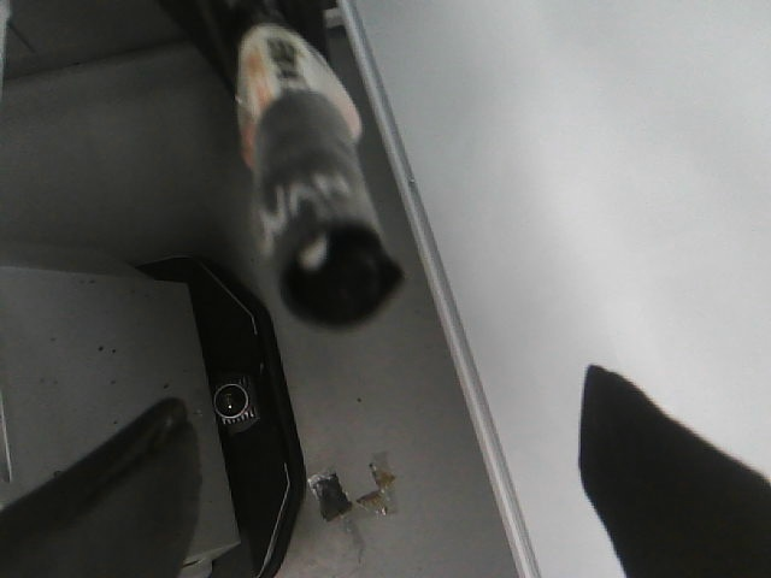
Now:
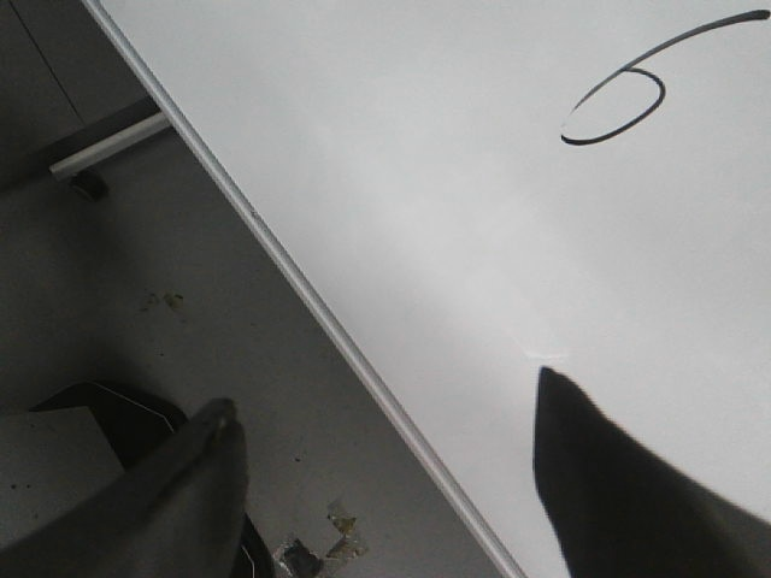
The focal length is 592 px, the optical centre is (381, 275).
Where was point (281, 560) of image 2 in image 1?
[314, 487]
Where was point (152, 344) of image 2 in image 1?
[261, 240]
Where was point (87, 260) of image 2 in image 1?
[227, 137]
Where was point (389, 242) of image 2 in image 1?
[562, 279]
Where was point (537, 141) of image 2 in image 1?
out of view
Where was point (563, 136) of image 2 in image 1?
out of view
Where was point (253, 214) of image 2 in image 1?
[412, 180]
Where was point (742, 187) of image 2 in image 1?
out of view
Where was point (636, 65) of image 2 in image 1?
out of view
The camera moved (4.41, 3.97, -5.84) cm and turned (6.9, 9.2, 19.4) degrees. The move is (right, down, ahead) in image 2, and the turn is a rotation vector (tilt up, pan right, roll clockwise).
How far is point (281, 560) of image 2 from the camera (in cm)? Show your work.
Same point in image 1: (314, 487)
Lens distortion: small
Without the rotation = (314, 487) rotated by (-6.9, -9.2, -19.4) degrees = (304, 604)
Disparity in y = 604 - 560 = 44 px
Pixels from centre = 604 - 275 = 329 px
Depth = (focal length * move down - pixels from centre * move ahead) / disparity = (592 * 3.97 - 329 * (-5.84)) / 44 = (2350.24 - (-1921.36)) / 44 = 4271.6 / 44 = 97.1 cm
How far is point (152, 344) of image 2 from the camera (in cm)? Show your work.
Same point in image 1: (261, 240)
Lens distortion: small
Without the rotation = (261, 240) rotated by (-6.9, -9.2, -19.4) degrees = (166, 371)
Disparity in y = 371 - 344 = 27 px
Pixels from centre = 371 - 275 = 96 px
Depth = (focal length * move down - pixels from centre * move ahead) / disparity = (592 * 3.97 - 96 * (-5.84)) / 27 = (2350.24 - (-560.64)) / 27 = 2910.88 / 27 = 107.8 cm
